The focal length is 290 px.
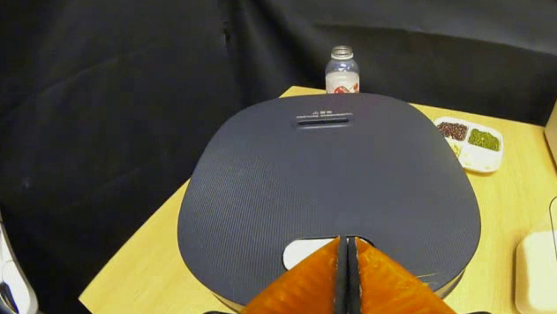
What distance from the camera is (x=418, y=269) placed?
0.478ft

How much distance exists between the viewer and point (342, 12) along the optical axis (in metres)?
0.59

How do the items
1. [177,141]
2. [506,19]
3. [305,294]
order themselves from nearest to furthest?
[305,294], [506,19], [177,141]

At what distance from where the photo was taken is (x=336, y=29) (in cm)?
62.1

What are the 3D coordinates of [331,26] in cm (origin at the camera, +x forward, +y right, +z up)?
(62.2, 11.5, 36.5)

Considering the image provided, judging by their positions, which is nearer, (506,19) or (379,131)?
(379,131)

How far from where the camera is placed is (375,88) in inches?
26.74

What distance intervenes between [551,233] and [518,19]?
0.54m

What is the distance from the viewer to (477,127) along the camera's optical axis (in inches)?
18.69

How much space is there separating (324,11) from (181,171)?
27.15 inches

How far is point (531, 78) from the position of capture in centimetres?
44.4

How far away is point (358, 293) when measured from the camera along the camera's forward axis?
0.312 feet

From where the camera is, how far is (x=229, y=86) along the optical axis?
2.853ft

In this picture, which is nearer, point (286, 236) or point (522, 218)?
point (286, 236)

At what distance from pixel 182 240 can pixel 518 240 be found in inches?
15.92

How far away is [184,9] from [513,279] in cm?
93.9

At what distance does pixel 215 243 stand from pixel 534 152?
1.921ft

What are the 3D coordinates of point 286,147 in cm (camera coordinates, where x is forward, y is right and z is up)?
(23.8, 0.6, 0.9)

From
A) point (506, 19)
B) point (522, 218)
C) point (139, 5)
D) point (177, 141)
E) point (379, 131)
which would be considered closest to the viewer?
point (379, 131)

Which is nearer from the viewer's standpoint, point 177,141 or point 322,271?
point 322,271

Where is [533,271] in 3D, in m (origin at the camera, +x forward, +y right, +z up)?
(0.196, 0.271, -0.166)

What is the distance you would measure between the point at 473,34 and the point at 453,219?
577 millimetres

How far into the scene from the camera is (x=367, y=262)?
0.392ft
